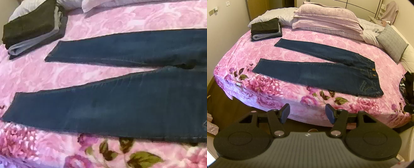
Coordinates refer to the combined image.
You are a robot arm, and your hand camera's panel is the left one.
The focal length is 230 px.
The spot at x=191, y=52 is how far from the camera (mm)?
632 millimetres
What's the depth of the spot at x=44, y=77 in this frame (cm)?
91.3 centimetres
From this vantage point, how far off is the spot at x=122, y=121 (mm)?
584 millimetres
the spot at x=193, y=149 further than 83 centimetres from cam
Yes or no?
no
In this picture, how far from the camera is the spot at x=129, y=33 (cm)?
89.3 centimetres
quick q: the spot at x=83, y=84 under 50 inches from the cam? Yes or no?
yes
